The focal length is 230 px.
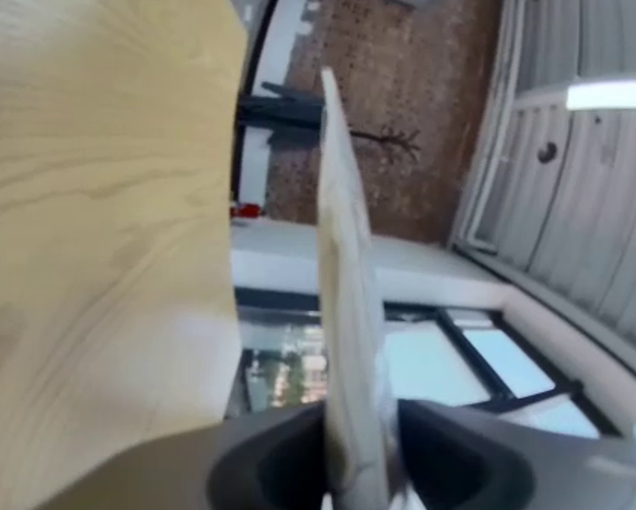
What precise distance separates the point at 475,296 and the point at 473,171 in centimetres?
156.8

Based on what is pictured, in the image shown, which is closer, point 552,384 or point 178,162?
point 178,162

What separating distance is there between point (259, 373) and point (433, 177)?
254.4 centimetres

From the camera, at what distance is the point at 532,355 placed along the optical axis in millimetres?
1111

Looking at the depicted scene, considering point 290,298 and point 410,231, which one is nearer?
point 290,298

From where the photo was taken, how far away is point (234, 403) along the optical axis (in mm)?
927

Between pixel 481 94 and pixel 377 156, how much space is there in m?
1.529

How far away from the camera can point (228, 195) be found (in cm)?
38.4

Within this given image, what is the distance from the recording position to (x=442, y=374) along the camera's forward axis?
106.5 centimetres

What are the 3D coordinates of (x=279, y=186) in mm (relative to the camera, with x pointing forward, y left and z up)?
(2392, 408, 715)

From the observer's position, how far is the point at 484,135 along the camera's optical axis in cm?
201.9

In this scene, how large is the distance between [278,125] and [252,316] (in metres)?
1.654

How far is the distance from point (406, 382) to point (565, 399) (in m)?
1.055

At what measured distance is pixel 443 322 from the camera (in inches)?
56.46

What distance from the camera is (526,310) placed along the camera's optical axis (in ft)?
4.344

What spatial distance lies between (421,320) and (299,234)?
1.247m

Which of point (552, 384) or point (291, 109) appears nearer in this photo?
point (552, 384)

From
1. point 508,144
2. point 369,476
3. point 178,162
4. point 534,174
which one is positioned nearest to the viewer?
point 369,476

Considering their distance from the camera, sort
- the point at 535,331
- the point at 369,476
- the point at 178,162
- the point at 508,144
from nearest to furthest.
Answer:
the point at 369,476
the point at 178,162
the point at 535,331
the point at 508,144

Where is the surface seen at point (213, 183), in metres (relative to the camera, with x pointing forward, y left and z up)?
(0.320, 0.150, 0.103)

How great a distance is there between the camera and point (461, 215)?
235.4cm

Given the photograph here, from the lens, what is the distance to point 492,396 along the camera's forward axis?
0.802 meters

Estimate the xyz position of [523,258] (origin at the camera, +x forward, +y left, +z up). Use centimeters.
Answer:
(170.8, -203.9, 2.8)
